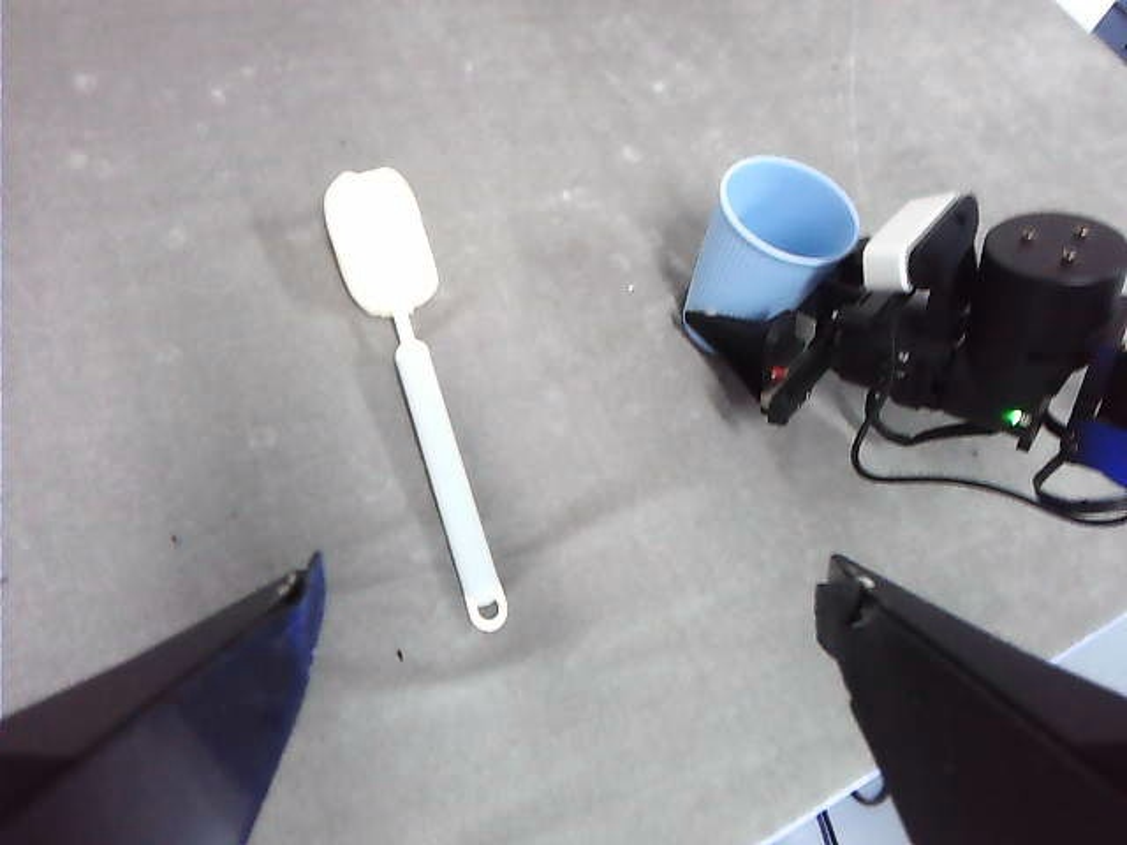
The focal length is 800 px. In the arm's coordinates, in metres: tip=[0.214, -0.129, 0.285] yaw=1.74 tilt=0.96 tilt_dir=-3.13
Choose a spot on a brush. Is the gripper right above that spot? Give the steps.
Brush: at (414, 381)
Going straight down, the gripper lands at: (449, 818)
Error right in the picture: about -0.040 m
Error up in the picture: about 0.214 m
Picture right, in the arm's axes = (cos(yaw), sin(yaw)) = (cos(1.74), sin(1.74)) = (-0.168, 0.986)
Picture up, in the arm's axes = (-sin(yaw), cos(yaw)) = (-0.986, -0.168)
Move = error right * picture right + error up * picture up = -0.040 * (-0.168, 0.986) + 0.214 * (-0.986, -0.168) = (-0.204, -0.075) m
New position = tip + move = (0.214, -0.129) + (-0.204, -0.075) = (0.010, -0.204) m
Distance to move = sqrt((-0.204)^2 + (-0.075)^2) = 0.217 m
Lined up (within 0.02 m)? 0.217 >= 0.02, so no
